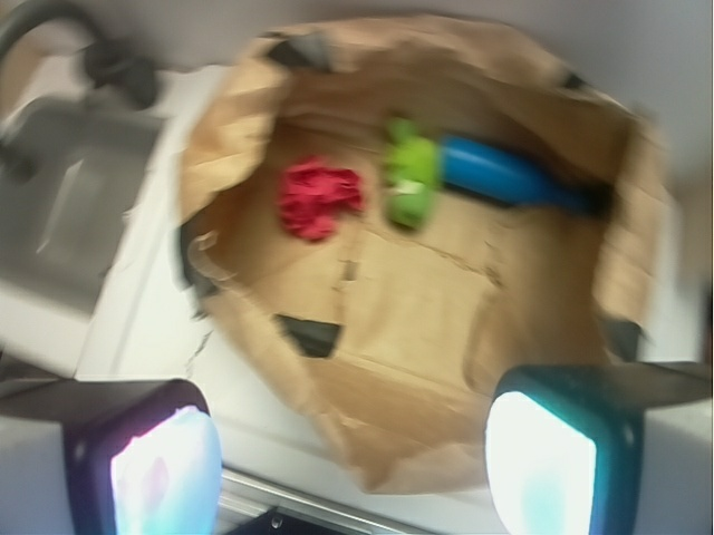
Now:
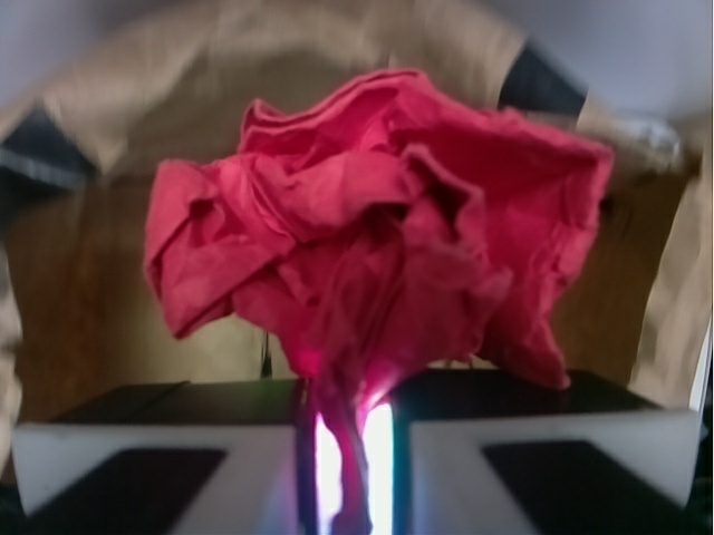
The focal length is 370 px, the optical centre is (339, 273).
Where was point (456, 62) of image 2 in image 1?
[535, 71]
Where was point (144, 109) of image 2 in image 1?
[375, 53]
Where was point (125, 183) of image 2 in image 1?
[293, 127]
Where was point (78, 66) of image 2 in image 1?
[350, 22]
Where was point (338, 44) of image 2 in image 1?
[474, 56]
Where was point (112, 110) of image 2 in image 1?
[360, 47]
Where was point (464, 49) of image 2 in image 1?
[541, 65]
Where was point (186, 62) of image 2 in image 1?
[403, 38]
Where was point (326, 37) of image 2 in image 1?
[469, 51]
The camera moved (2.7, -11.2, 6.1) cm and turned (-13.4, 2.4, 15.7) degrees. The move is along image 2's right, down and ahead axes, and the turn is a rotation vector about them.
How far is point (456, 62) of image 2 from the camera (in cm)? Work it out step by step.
Same point in image 1: (535, 71)
Lens distortion: too large to triangulate
Estimated depth: about 9.4 cm
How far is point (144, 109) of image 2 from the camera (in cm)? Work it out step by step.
Same point in image 1: (375, 53)
Lens distortion: too large to triangulate
Estimated depth: about 9.7 cm
